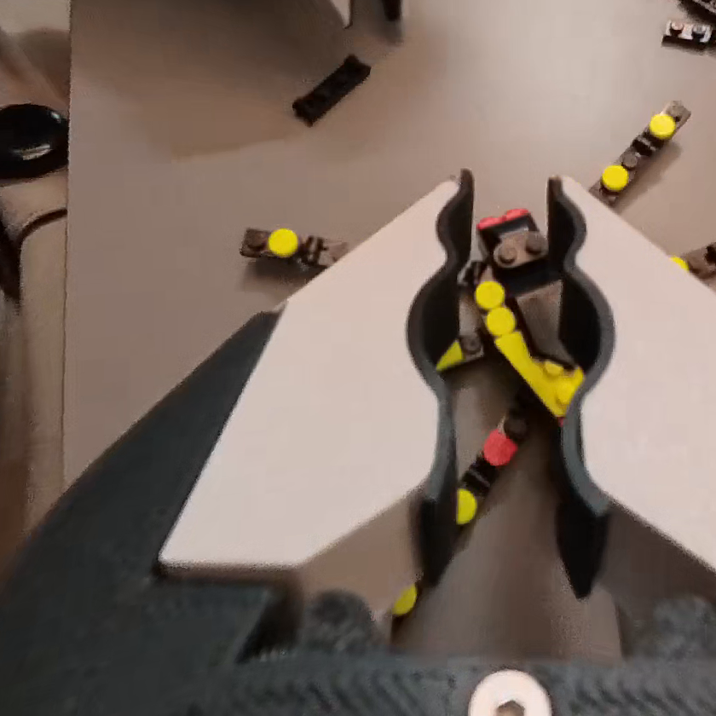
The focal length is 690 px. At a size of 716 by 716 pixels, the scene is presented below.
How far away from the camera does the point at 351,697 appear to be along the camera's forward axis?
57 millimetres

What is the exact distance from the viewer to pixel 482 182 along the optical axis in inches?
8.36

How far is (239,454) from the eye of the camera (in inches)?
3.22

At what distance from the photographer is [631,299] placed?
0.299ft

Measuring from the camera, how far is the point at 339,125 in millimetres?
226

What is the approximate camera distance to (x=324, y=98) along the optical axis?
225 millimetres

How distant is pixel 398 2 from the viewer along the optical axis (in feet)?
0.72
